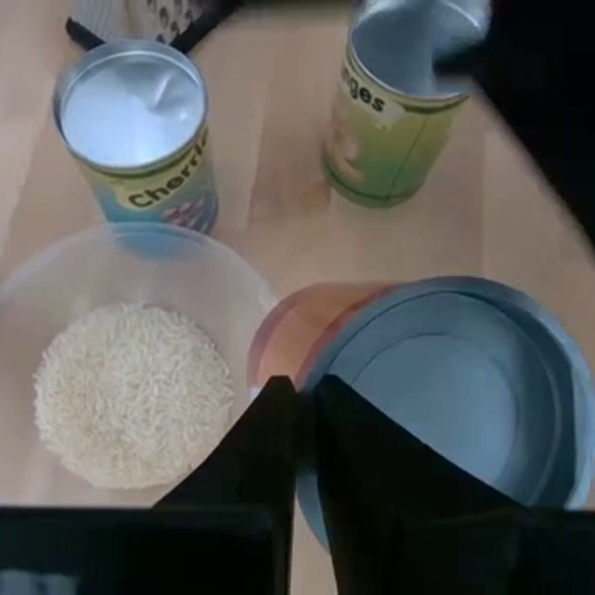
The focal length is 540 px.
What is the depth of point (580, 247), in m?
0.318
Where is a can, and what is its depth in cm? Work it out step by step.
Pixel: (131, 93)
Edges: (124, 40), (142, 221)
Apparent size = sqrt((142 - 124)^2 + (221 - 40)^2) = 182 px
True size: about 8.2 cm
Depth = focal length * true size / apparent size = 540 * 8.2 / 182 = 24.3 cm
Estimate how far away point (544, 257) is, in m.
0.317
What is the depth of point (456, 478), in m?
0.065
